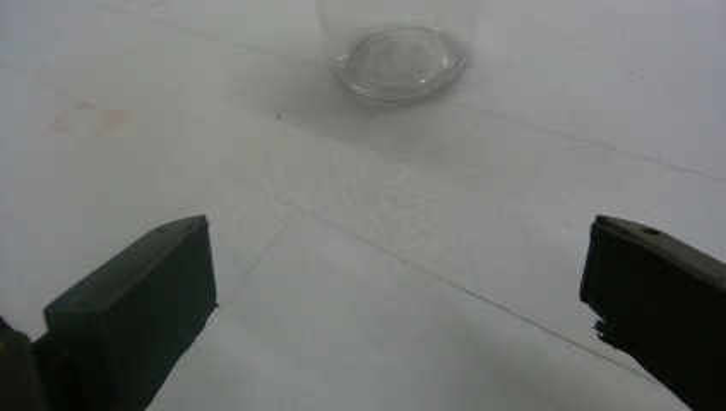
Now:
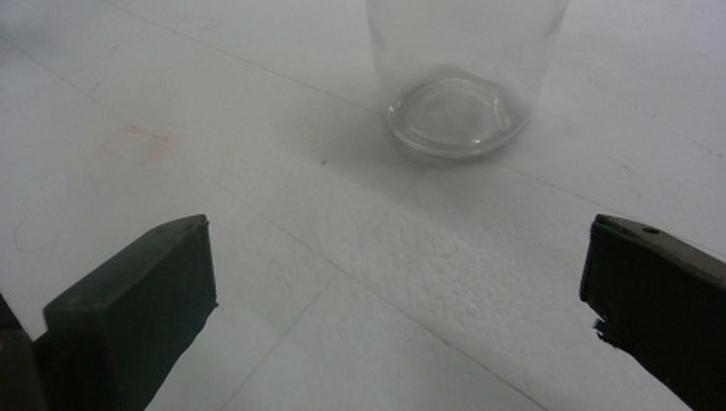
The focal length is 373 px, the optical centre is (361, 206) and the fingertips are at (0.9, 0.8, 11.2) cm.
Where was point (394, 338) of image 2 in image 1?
[353, 262]
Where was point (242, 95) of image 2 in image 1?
[194, 64]
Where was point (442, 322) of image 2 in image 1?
[397, 243]
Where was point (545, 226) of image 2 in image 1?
[489, 151]
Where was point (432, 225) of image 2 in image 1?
[384, 161]
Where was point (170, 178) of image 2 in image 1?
[126, 148]
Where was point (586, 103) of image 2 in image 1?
[522, 41]
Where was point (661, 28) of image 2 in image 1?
out of view
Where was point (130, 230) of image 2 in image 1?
[93, 203]
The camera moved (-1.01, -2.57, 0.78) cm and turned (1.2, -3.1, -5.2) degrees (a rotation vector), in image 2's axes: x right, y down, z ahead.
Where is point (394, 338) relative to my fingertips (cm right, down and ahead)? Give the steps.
Same point in image 1: (353, 262)
Lens distortion: small
Without the rotation = (353, 262) rotated by (-1.2, 3.1, 5.2) degrees = (368, 270)
Shift in y = 270 - 338 = -68 px
Pixels from centre = 270 - 206 = 64 px
Depth = (focal length * move down - pixels from centre * move ahead) / shift = (373 * (-2.57) - 64 * 0.78) / (-68) = (-958.61 - 49.92) / (-68) = -1008.53 / (-68) = 14.8 cm
Right of the camera = (x - centre x) * depth / focal length = (394 - 361) * 14.8 / 373 = 1.3 cm
Down from the camera = (y - centre y) * depth / focal length = (338 - 206) * 14.8 / 373 = 5.2 cm
Offset = (right, down, depth) - fingertips = (1.3, 5.2, 14.8) - (0.9, 0.8, 11.2) = (0.4, 4.4, 3.6) cm
Between the fingers? no
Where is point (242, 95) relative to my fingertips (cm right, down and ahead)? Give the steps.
Same point in image 1: (194, 64)
Lens distortion: small
Without the rotation = (194, 64) rotated by (-1.2, 3.1, 5.2) degrees = (232, 63)
Shift in y = 63 - 95 = -32 px
Pixels from centre = 63 - 206 = -143 px
Depth = (focal length * move down - pixels from centre * move ahead) / shift = (373 * (-2.57) - (-143) * 0.78) / (-32) = (-958.61 - (-111.54)) / (-32) = -847.07 / (-32) = 26.5 cm
Right of the camera = (x - centre x) * depth / focal length = (242 - 361) * 26.5 / 373 = -8.5 cm
Down from the camera = (y - centre y) * depth / focal length = (95 - 206) * 26.5 / 373 = -7.9 cm
Offset = (right, down, depth) - fingertips = (-8.5, -7.9, 26.5) - (0.9, 0.8, 11.2) = (-9.4, -8.7, 15.3) cm
Between the fingers? no
